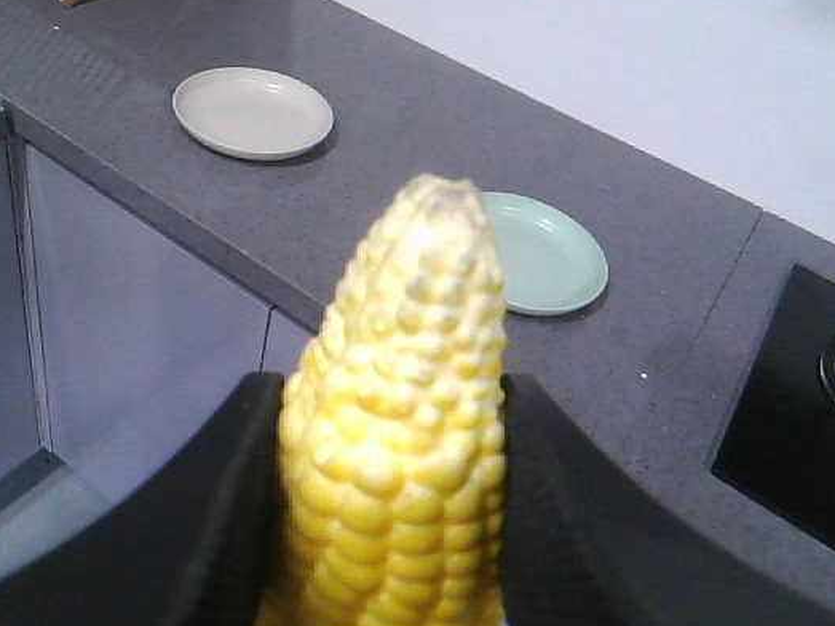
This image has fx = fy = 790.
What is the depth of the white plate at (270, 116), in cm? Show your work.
Physical size ≈ 19.5 cm
Opposite edges: (172, 100), (331, 127)
Size in the image = √((331 - 172)² + (127 - 100)²) = 161 px
Distance from the camera = focal length · physical size / size in the image = 790 · 19.5 / 161 = 95.7 cm
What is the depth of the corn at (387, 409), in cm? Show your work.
Physical size ≈ 3.0 cm
Opposite edges: (283, 408), (500, 412)
Size in the image = √((500 - 283)² + (412 - 408)²) = 217 px
Distance from the camera = focal length · physical size / size in the image = 790 · 3.0 / 217 = 10.9 cm
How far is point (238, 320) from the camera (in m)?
0.893
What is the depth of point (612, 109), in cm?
116.1
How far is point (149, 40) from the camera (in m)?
1.110
